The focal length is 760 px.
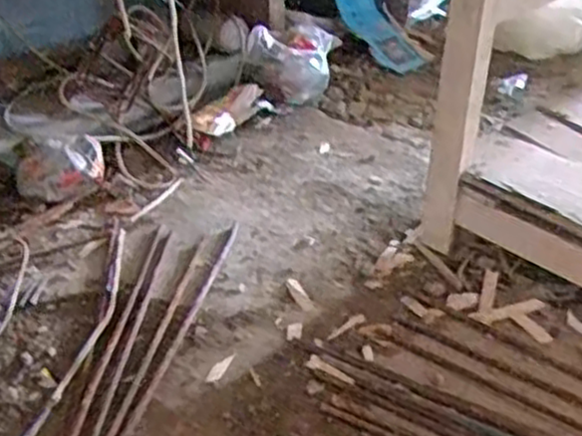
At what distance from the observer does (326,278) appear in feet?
3.765

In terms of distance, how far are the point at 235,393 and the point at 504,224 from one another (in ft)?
1.537

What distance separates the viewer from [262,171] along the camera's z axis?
141.6cm

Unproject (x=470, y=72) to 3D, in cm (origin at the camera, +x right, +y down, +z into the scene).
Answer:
(24.2, -19.7, 101.5)

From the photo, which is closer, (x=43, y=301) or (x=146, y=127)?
(x=43, y=301)

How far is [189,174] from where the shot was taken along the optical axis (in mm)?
1386

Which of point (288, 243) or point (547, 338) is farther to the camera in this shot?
point (288, 243)

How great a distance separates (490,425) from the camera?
0.886 m

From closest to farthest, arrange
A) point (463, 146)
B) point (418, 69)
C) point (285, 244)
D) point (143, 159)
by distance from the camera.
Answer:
point (463, 146), point (285, 244), point (143, 159), point (418, 69)

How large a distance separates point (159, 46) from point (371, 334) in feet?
2.519

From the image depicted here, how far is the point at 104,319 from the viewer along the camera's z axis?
1.055 meters

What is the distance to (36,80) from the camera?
155.9 centimetres

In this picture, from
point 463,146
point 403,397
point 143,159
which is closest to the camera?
point 403,397

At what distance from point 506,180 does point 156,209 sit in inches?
22.88

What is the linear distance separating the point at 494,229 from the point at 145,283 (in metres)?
0.524

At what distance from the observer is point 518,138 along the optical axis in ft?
3.887

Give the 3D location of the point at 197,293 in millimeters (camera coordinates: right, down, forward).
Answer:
(-135, 109, 1103)

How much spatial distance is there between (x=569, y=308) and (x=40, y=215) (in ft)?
2.758

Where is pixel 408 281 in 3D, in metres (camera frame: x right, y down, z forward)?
(0.175, 0.094, 1.127)

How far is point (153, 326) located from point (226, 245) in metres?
0.204

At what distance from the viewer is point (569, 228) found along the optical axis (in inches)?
40.38

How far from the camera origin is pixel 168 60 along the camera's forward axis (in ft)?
4.978
